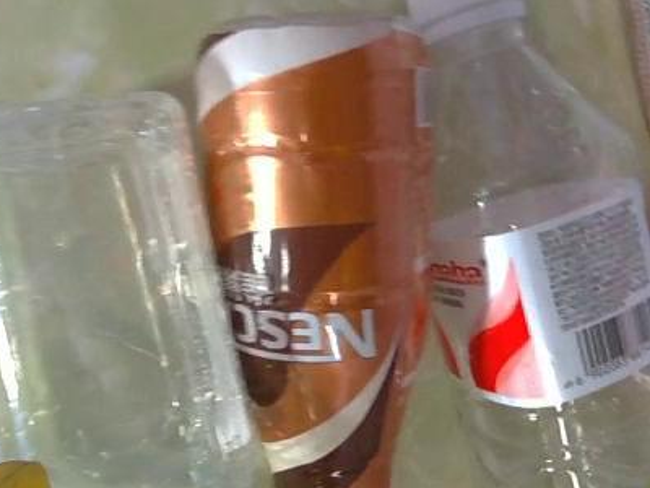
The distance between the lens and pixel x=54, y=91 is 17.5 centimeters.
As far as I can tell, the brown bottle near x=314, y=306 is 14.4 centimeters from the camera.
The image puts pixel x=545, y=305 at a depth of 16.4 centimeters.
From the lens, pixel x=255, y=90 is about 13.7 centimeters away.
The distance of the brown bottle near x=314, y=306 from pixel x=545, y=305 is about 6.3 centimeters.
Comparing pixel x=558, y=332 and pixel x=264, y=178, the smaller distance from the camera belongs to pixel x=264, y=178.
